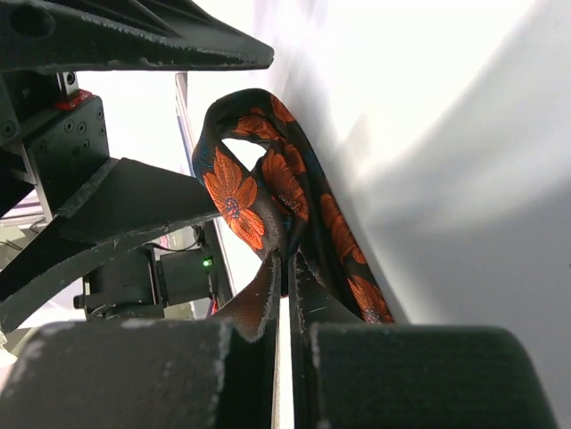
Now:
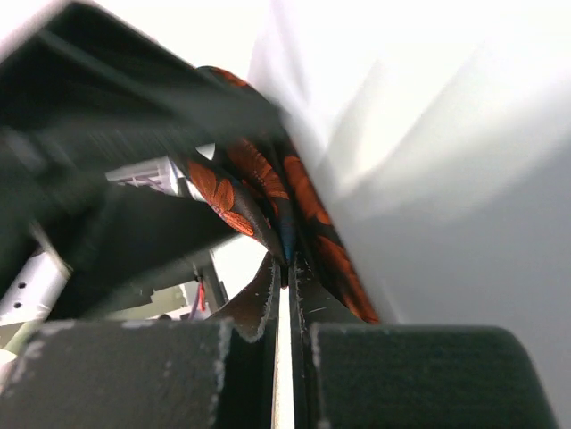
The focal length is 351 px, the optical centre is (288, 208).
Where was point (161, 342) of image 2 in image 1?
on the gripper
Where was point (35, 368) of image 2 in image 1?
on the gripper
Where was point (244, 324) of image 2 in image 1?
on the gripper
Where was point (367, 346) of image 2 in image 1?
on the gripper
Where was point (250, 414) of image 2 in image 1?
on the gripper
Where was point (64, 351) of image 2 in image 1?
on the gripper
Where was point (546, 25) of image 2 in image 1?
out of view
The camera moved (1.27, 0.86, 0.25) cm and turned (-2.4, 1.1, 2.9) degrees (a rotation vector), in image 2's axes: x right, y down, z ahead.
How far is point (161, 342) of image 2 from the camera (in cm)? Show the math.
In image 1: it moves with the camera, so can't triangulate
Estimated depth ≈ 3.3 cm
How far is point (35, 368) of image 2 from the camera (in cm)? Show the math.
In image 1: it moves with the camera, so can't triangulate
Estimated depth ≈ 3.1 cm
